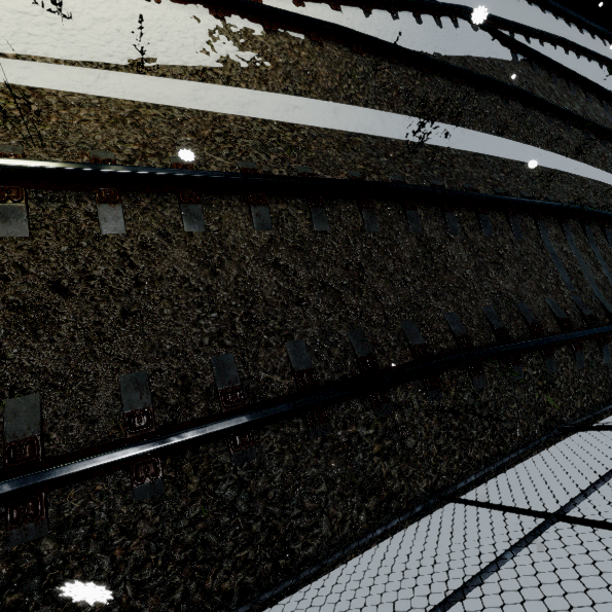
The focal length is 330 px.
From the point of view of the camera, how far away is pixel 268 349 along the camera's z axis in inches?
108

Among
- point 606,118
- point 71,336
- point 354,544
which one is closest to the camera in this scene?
point 71,336

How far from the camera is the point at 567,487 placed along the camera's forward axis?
12.2 feet

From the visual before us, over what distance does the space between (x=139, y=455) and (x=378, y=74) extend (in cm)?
597

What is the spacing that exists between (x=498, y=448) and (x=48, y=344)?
4.10 m

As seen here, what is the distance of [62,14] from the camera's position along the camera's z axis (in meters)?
3.14

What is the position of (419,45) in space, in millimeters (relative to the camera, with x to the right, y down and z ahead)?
(2096, -4849, 6129)

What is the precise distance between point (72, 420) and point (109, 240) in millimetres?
1334

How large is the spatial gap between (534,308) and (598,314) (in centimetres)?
149

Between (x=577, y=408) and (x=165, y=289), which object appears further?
(x=577, y=408)

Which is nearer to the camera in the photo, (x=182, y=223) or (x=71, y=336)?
(x=71, y=336)

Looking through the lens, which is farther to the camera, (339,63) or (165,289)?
(339,63)

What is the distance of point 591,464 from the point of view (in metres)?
4.03

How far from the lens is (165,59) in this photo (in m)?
3.57

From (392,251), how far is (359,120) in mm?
2264

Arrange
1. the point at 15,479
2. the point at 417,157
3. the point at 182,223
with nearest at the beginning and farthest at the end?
1. the point at 15,479
2. the point at 182,223
3. the point at 417,157

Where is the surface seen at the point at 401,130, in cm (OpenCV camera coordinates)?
(147, -272, 509)

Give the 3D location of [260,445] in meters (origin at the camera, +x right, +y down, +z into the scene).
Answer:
(-0.34, 1.03, 2.43)

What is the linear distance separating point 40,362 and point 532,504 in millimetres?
4540

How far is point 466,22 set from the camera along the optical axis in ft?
24.0

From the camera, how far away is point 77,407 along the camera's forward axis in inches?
81.5

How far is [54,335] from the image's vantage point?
7.11ft

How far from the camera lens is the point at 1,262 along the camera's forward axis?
2.19 m
